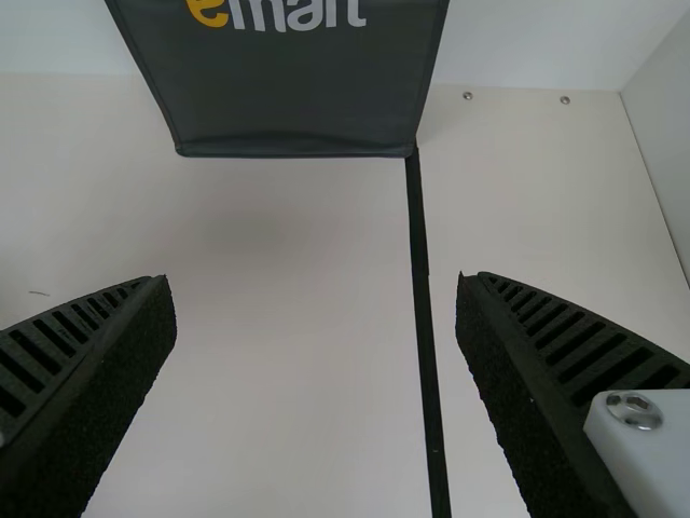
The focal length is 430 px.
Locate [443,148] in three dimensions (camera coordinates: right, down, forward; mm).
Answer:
(127, -143, 550)

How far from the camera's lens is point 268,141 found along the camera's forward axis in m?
0.507

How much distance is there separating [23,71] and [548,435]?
0.753 m

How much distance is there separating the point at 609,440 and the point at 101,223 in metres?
0.534

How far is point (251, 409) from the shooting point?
40.5 centimetres

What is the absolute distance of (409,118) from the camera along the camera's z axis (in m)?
0.483

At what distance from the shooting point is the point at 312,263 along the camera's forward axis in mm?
472

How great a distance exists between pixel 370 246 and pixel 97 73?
1.491ft

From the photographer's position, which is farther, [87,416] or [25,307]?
[25,307]

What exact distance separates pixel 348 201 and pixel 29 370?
0.446 metres

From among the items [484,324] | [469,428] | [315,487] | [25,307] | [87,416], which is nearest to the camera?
[87,416]

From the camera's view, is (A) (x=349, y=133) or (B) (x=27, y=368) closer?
(B) (x=27, y=368)

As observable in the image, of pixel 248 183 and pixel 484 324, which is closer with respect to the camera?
pixel 484 324

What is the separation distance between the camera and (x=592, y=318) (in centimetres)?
8.6

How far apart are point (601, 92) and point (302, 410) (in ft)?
1.964

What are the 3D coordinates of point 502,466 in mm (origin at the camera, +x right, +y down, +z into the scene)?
(147, 195, 394)

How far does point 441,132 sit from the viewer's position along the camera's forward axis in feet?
1.840

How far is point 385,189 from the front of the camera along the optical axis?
1.702ft

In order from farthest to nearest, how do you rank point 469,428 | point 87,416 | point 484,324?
point 469,428, point 484,324, point 87,416

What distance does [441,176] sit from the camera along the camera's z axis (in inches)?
20.88

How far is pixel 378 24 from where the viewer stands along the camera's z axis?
367mm

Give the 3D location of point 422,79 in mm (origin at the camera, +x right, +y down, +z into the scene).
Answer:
(78, -183, 430)

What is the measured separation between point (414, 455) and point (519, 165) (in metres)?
0.374
